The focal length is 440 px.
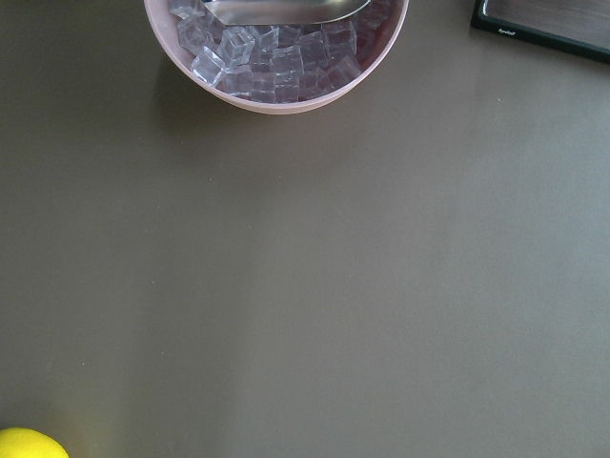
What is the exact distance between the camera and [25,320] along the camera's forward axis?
0.396 metres

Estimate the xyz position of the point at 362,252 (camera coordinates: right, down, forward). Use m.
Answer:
(0.052, 0.023, 0.406)

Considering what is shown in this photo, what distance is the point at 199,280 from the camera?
40.2cm

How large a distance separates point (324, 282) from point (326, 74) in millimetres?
180

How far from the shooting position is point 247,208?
1.335 ft

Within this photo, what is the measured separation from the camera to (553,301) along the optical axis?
40.6cm

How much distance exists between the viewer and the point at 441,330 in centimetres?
40.3

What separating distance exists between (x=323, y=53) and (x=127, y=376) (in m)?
0.326

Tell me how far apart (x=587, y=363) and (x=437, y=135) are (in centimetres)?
25.0

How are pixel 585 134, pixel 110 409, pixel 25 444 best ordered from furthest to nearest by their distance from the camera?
1. pixel 585 134
2. pixel 110 409
3. pixel 25 444

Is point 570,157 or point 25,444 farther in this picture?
point 570,157

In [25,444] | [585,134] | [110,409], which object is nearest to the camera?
[25,444]

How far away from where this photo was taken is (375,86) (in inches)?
16.43

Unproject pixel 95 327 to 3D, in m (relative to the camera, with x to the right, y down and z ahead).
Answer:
(-0.190, 0.090, 0.397)

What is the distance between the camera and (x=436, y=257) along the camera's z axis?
1.336 ft

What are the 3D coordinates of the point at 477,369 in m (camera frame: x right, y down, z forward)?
(0.156, 0.129, 0.401)

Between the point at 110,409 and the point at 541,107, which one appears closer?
the point at 110,409

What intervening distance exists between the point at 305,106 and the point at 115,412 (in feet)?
1.025

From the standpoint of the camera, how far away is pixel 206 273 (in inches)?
15.84

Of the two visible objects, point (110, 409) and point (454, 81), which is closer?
point (110, 409)

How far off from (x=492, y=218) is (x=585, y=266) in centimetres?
9.8

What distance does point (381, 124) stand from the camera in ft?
1.361

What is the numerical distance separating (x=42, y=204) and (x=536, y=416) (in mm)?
490
